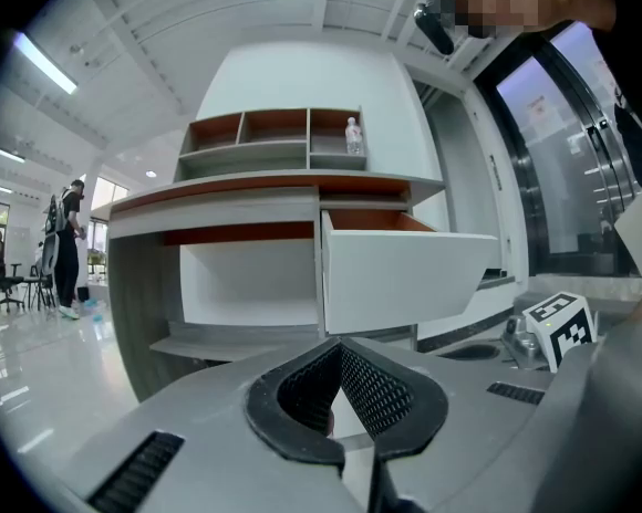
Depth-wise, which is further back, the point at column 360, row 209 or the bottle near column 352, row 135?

bottle near column 352, row 135

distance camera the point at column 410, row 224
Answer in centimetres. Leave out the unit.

30.9

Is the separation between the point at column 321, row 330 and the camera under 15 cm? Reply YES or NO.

NO

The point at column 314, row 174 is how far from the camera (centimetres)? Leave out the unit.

28.4

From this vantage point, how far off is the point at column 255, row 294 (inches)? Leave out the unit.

27.9

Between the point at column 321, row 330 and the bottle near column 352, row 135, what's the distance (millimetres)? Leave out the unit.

756

